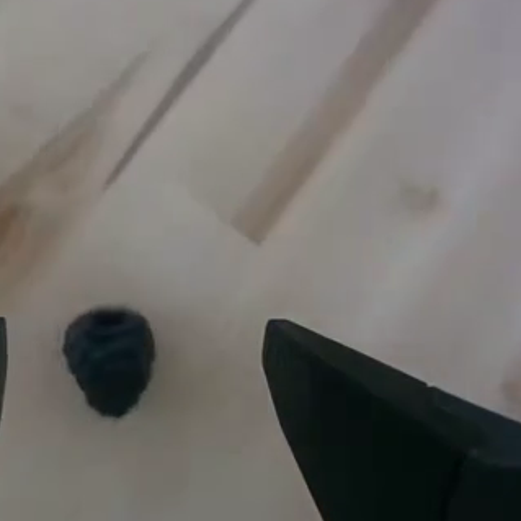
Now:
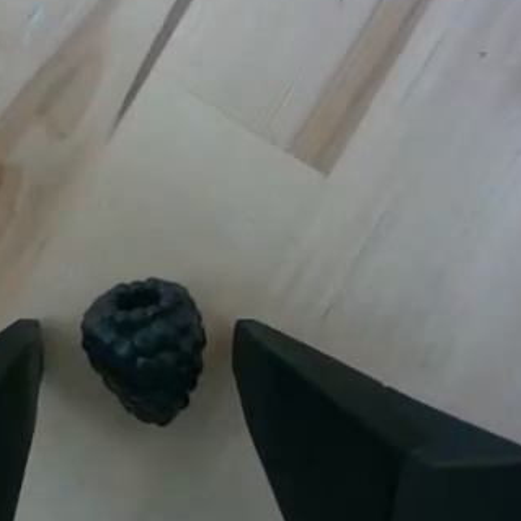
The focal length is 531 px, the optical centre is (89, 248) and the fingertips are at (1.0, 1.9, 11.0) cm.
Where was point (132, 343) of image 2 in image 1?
[104, 351]
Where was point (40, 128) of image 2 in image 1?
[50, 180]
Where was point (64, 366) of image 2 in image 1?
[44, 364]
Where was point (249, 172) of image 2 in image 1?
[201, 237]
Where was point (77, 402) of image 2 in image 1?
[51, 393]
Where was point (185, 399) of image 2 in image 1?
[135, 398]
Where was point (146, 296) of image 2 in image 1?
[116, 317]
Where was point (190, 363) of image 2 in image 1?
[143, 372]
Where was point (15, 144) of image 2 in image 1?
[30, 189]
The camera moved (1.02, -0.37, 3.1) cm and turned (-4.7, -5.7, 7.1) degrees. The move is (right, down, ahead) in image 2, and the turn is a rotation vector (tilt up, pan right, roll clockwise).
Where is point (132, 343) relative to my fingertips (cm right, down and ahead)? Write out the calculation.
Same point in image 1: (104, 351)
Lens distortion: small
Without the rotation = (104, 351) rotated by (4.7, 5.7, -7.1) degrees = (167, 301)
Disparity in y = 301 - 343 = -42 px
Pixels from centre = 301 - 248 = 53 px
Depth = (focal length * move down - pixels from centre * move ahead) / disparity = (531 * (-0.37) - 53 * 3.1) / (-42) = (-196.47 - 164.3) / (-42) = -360.77 / (-42) = 8.6 cm
Right of the camera = (x - centre x) * depth / focal length = (132 - 89) * 8.6 / 531 = 0.7 cm
Down from the camera = (y - centre y) * depth / focal length = (343 - 248) * 8.6 / 531 = 1.5 cm
Offset = (right, down, depth) - fingertips = (0.7, 1.5, 8.6) - (1.0, 1.9, 11.0) = (-0.3, -0.4, -2.4) cm
Between the fingers? maybe
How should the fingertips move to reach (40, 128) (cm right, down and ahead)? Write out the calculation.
Same point in image 1: (50, 180)
Lens distortion: small
Without the rotation = (50, 180) rotated by (4.7, 5.7, -7.1) degrees = (92, 138)
Disparity in x = 92 - 40 = 52 px
Pixels from centre = 92 - 89 = 3 px
Depth = (focal length * move right - pixels from centre * move ahead) / disparity = (531 * 1.02 - 3 * 3.1) / 52 = (541.62 - 9.3) / 52 = 532.32 / 52 = 10.2 cm
Right of the camera = (x - centre x) * depth / focal length = (40 - 89) * 10.2 / 531 = -0.9 cm
Down from the camera = (y - centre y) * depth / focal length = (128 - 248) * 10.2 / 531 = -2.3 cm
Offset = (right, down, depth) - fingertips = (-0.9, -2.3, 10.2) - (1.0, 1.9, 11.0) = (-1.9, -4.2, -0.8) cm
Between the fingers? no
